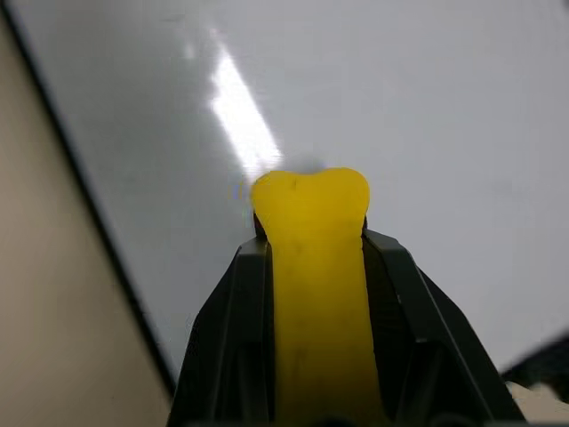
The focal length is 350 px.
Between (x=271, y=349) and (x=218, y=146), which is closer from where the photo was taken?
(x=271, y=349)

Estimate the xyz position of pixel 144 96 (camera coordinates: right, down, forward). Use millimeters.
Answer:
(-43, -37, 110)

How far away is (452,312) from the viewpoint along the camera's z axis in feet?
0.219

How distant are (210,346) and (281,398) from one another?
0.023 m

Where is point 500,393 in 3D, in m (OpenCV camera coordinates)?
(0.036, 0.029, 0.056)

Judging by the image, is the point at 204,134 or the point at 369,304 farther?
the point at 204,134

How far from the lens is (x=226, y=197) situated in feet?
0.366

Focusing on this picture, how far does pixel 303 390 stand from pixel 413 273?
0.034m

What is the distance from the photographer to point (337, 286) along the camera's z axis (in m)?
0.084

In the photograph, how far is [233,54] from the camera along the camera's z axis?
11.7 centimetres

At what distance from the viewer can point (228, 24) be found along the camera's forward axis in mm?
117

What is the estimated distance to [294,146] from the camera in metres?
0.120

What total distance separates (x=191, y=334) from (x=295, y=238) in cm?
3.7

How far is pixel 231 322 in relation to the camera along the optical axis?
0.064 meters

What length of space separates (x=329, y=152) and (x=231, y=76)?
42 mm

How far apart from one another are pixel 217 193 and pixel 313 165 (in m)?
0.034

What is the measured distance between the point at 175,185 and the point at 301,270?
4.9cm

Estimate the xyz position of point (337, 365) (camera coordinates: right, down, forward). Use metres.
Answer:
(0.012, 0.033, 0.075)

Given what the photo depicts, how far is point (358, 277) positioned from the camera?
0.085m

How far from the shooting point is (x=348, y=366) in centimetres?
7.5

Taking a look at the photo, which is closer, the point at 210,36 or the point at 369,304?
the point at 369,304
